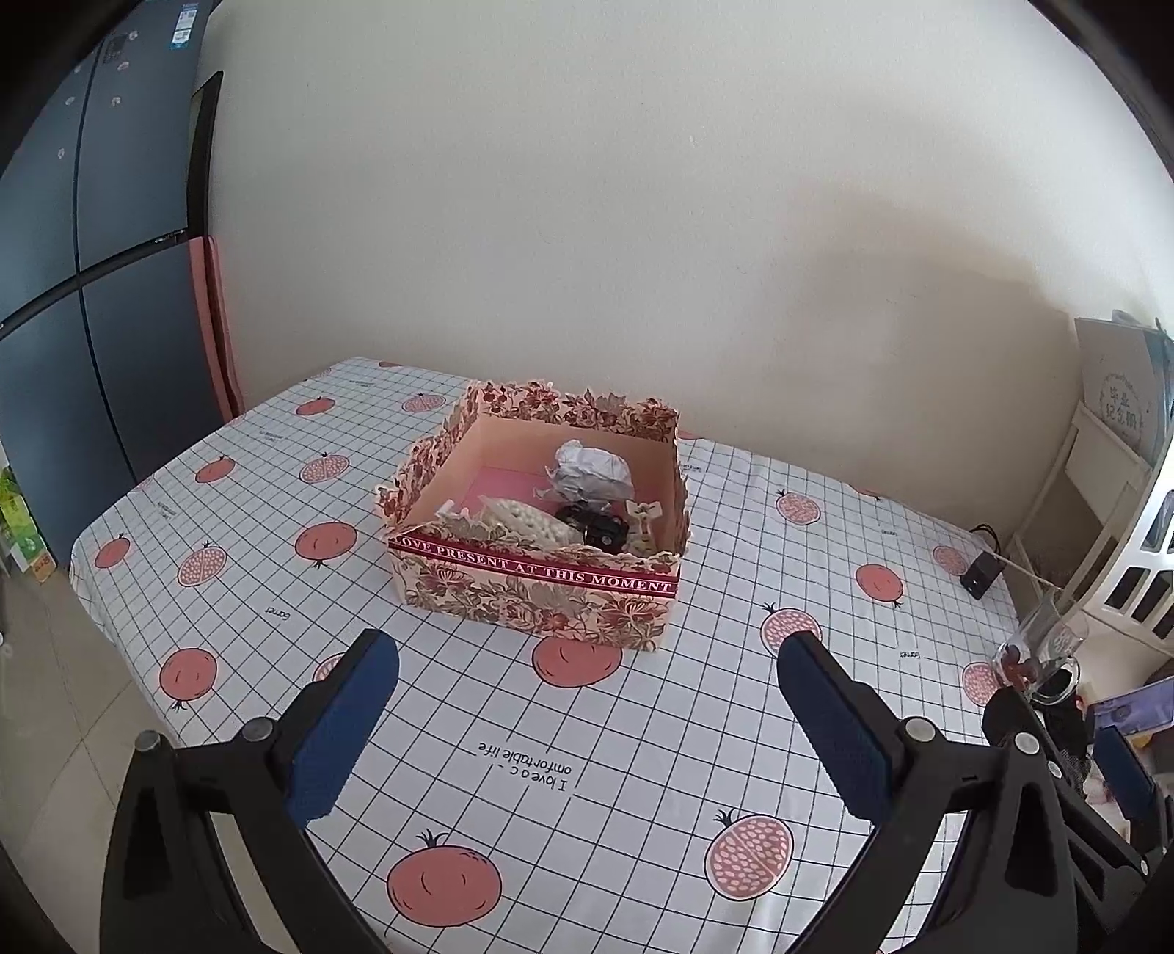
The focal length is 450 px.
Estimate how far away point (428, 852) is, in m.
0.217
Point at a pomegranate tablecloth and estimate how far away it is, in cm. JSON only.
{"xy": [660, 734], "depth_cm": 30.7}
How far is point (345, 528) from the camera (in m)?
0.454
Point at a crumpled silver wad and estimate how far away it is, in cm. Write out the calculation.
Location: (594, 470)
Edge pixels: (555, 464), (633, 492)
Size in the image = √((633 − 555)² + (492 − 464)²) = 83 px
True size ≈ 8.5 cm
Distance from the camera = focal length × true size ÷ size in the image = 450 × 8.5 ÷ 83 = 46.1 cm
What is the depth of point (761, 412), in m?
0.673
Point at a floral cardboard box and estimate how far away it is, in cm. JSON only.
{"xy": [529, 587], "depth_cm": 33.3}
